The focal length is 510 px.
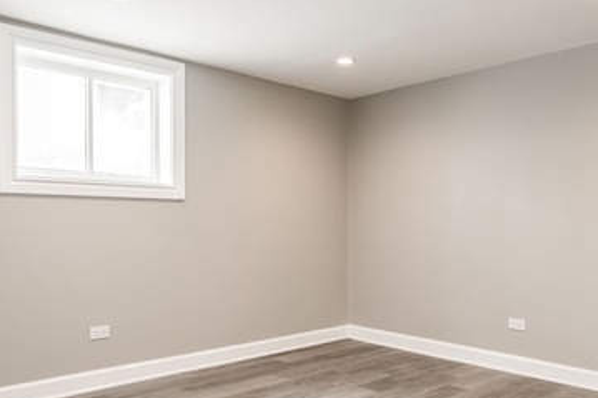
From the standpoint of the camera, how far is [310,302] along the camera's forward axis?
4.95m

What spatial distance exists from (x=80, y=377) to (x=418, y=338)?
2.83 m

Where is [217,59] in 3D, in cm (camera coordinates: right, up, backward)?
(-64, 109, -414)

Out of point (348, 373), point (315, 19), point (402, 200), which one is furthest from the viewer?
point (402, 200)

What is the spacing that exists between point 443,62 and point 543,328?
7.30 feet

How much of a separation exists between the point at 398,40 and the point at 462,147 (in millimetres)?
1213

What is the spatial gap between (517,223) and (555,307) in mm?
698

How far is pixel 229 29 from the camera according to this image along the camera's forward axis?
3487mm

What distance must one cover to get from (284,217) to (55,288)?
2.05 meters

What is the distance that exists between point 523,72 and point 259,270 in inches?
108

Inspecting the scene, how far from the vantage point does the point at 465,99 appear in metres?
4.38

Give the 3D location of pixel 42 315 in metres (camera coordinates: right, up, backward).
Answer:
(-1.68, -0.77, -3.39)

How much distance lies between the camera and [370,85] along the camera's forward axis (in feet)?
16.0

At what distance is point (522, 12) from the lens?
10.3ft

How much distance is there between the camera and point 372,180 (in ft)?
16.8

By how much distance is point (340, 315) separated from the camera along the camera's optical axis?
205 inches

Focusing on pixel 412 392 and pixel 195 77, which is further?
pixel 195 77

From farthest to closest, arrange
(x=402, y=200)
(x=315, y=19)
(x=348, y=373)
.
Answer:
(x=402, y=200), (x=348, y=373), (x=315, y=19)

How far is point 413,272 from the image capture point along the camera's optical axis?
470 cm

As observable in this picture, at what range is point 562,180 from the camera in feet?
12.4

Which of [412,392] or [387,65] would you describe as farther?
[387,65]

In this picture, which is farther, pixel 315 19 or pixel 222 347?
pixel 222 347

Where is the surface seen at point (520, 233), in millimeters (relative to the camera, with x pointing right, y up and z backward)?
(1760, -281, -3975)
